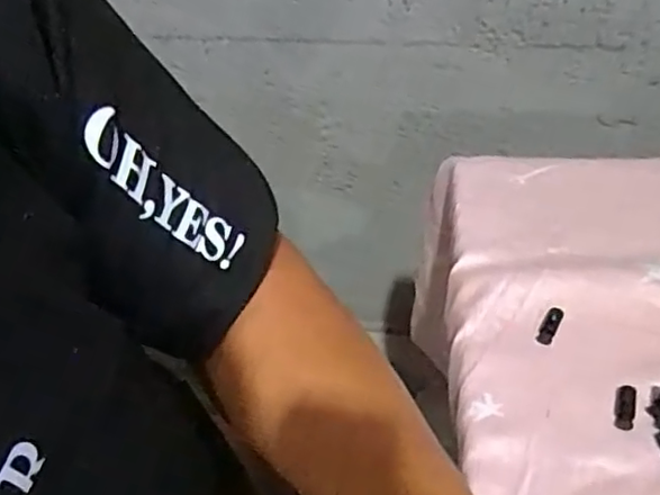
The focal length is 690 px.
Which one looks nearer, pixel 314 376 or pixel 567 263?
pixel 314 376

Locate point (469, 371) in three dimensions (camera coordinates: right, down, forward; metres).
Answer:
(0.081, 0.073, 0.399)

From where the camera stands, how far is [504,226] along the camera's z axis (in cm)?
48.2

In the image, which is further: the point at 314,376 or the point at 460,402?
the point at 460,402

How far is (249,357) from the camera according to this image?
1.021 feet

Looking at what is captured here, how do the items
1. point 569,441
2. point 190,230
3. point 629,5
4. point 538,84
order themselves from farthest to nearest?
point 538,84 > point 629,5 > point 569,441 > point 190,230

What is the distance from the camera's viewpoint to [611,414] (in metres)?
0.372

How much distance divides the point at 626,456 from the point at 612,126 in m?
0.555

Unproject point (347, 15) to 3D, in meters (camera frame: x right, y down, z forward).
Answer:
(0.019, -0.246, 0.757)

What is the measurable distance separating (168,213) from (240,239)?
0.046 meters

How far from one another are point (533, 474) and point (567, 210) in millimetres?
205

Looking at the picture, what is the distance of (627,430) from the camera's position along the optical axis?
0.363 m

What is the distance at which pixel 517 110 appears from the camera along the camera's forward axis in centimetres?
82.4

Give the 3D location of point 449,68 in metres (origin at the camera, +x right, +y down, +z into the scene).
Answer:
(0.134, -0.200, 0.792)

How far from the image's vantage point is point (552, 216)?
0.486 m

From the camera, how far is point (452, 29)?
0.755 m

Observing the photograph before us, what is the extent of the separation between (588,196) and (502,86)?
335 mm

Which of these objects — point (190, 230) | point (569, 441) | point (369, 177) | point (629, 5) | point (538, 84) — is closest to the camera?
point (190, 230)

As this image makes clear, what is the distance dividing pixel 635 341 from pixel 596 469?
0.092 meters

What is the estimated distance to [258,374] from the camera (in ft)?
1.007

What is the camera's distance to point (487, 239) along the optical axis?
18.72 inches

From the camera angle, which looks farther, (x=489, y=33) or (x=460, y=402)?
(x=489, y=33)

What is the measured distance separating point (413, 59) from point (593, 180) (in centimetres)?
33.1
